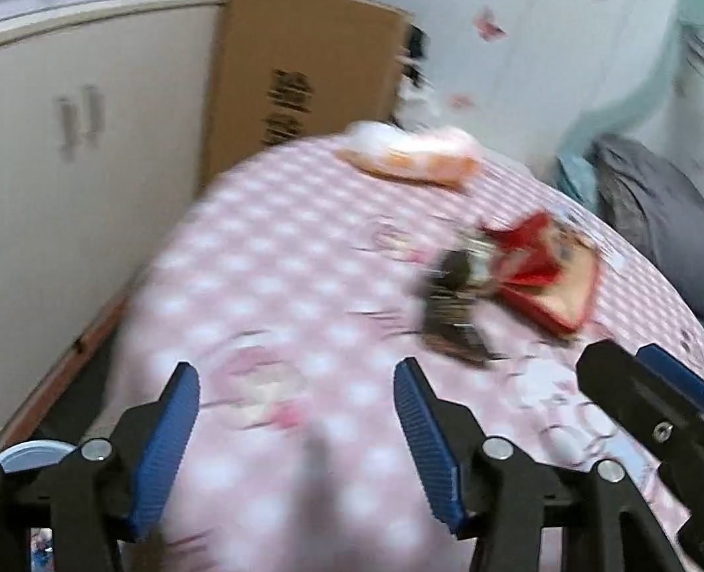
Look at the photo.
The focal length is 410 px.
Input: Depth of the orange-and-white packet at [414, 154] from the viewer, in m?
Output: 0.33m
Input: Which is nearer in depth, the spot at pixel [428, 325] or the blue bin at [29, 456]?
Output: the spot at pixel [428, 325]
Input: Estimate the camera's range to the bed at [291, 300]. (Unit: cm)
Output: 21cm
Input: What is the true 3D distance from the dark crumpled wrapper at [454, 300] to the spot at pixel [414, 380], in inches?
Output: 5in
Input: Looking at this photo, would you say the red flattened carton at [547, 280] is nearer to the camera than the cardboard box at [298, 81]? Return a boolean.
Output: true
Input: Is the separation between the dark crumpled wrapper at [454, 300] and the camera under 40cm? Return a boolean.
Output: true
